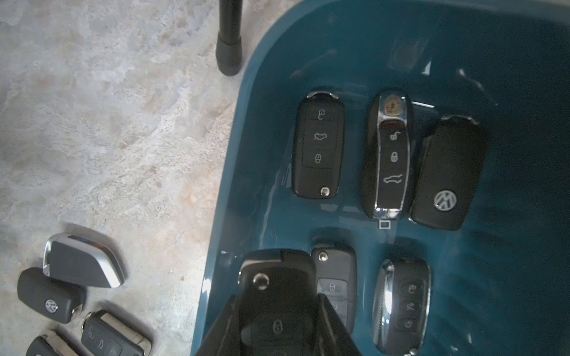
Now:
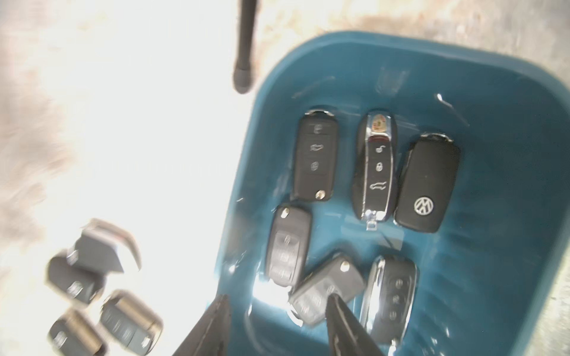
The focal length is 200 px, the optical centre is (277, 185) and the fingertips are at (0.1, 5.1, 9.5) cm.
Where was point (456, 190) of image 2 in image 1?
[482, 181]
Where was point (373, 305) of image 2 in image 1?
[385, 313]
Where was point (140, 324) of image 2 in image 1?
[128, 338]
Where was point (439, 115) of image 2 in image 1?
[462, 93]
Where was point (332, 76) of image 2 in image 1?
[337, 50]
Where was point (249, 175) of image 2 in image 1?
[241, 169]
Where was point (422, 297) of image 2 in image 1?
[440, 302]
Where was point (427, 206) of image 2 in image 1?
[449, 201]
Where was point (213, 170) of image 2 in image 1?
[201, 165]
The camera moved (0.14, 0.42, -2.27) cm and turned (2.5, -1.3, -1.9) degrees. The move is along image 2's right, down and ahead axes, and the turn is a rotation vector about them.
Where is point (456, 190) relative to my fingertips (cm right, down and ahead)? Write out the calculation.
Same point in image 1: (482, 181)
Lens distortion: small
With the camera's turn undone = (482, 181) rotated by (-2.5, 1.3, 1.9) degrees = (492, 197)
Parallax in x = 492 − 456 = 36 px
Pixels from centre = 492 − 277 = 215 px
Depth = (focal length × move right − pixels from centre × move ahead) / parallax = (200 × 0.14 − 215 × (-2.27)) / 36 = (28 − (-488.05)) / 36 = 516.05 / 36 = 14.3 cm
Right of the camera = (x − centre x) × depth / focal length = (456 − 277) × 14.3 / 200 = 12.8 cm
Down from the camera = (y − centre y) × depth / focal length = (190 − 185) × 14.3 / 200 = 0.4 cm
Offset = (right, down, depth) − fingertips = (12.8, 0.4, 14.3) − (0.1, 5.1, 9.5) = (12.7, -4.7, 4.8) cm
Would closing now pinch that exact spot? no
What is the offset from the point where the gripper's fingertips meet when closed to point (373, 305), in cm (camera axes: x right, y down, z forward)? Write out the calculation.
Same point in image 1: (385, 313)
Lens distortion: small
With the camera's turn undone = (385, 313) rotated by (-2.5, 1.3, 1.9) degrees = (390, 331)
Parallax in y = 331 − 305 = 26 px
Pixels from centre = 331 − 185 = 146 px
Depth = (focal length × move down − pixels from centre × move ahead) / parallax = (200 × 0.42 − 146 × (-2.27)) / 26 = (84 − (-331.42)) / 26 = 415.42 / 26 = 16.0 cm
Right of the camera ≈ 7.7 cm
Down from the camera ≈ 8.9 cm
Offset = (right, down, depth) − fingertips = (7.7, 8.9, 16.0) − (0.1, 5.1, 9.5) = (7.6, 3.8, 6.5) cm
Would closing now pinch that exact spot? no
